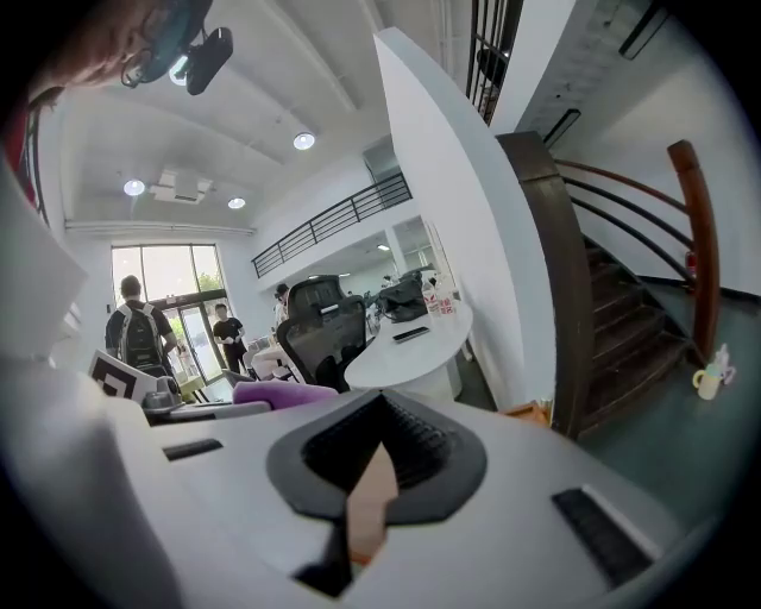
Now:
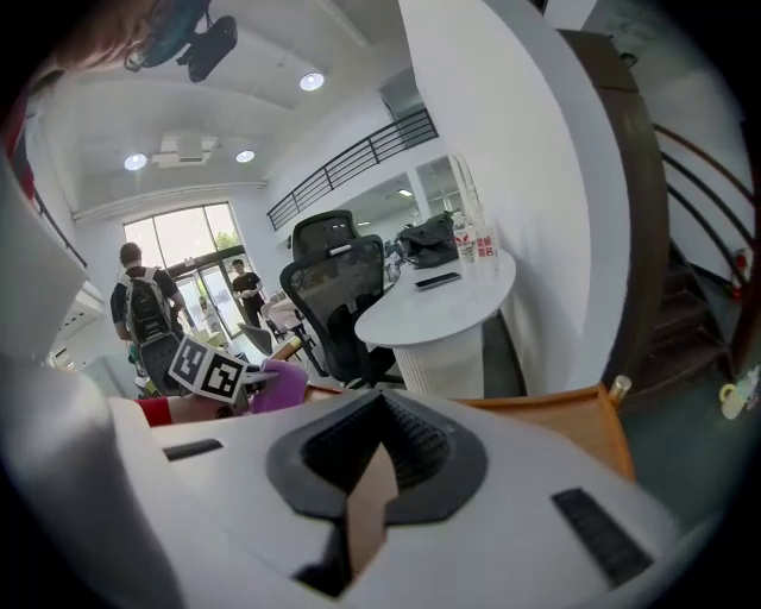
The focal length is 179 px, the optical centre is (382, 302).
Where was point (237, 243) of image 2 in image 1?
[219, 286]
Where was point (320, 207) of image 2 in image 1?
[304, 259]
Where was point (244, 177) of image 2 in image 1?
[233, 223]
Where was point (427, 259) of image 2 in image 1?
[402, 315]
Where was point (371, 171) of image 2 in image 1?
[352, 228]
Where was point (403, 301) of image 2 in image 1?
[383, 353]
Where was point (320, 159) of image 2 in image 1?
[306, 214]
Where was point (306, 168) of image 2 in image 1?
[292, 221]
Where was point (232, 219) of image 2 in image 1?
[217, 262]
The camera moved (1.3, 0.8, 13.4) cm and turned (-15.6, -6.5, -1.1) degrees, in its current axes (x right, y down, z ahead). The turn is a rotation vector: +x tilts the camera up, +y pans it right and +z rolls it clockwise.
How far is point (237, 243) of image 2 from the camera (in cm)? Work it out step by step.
Same point in image 1: (219, 286)
Lens distortion: too large to triangulate
Depth ≈ 441.9 cm
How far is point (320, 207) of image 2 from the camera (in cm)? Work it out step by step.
Same point in image 1: (304, 259)
Lens distortion: too large to triangulate
Depth ≈ 436.7 cm
